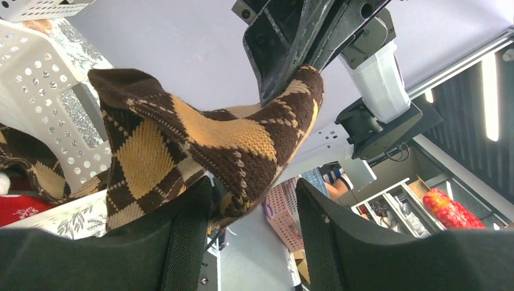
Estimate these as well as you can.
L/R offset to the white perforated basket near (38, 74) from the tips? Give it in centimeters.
left 26.6 cm
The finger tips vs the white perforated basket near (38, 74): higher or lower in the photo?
lower
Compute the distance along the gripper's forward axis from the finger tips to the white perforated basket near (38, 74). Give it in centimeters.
18.9 cm
